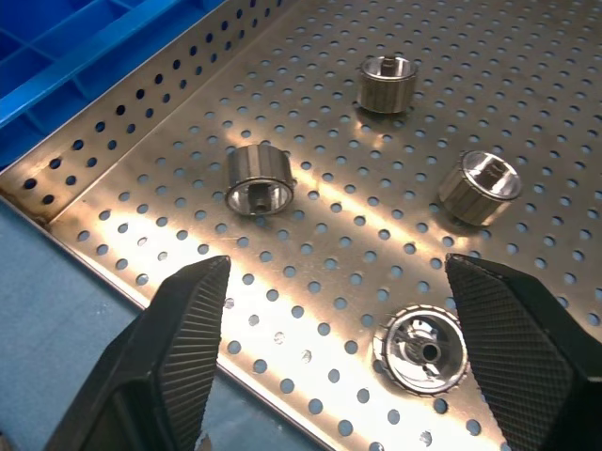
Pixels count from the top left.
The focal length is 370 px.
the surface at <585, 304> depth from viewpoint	19.3 centimetres
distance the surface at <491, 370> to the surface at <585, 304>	15.7 centimetres
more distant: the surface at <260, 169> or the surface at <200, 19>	The surface at <200, 19>
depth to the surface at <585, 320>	18.9 centimetres
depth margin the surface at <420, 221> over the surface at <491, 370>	13.2 centimetres
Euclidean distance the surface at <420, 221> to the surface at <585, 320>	9.6 centimetres
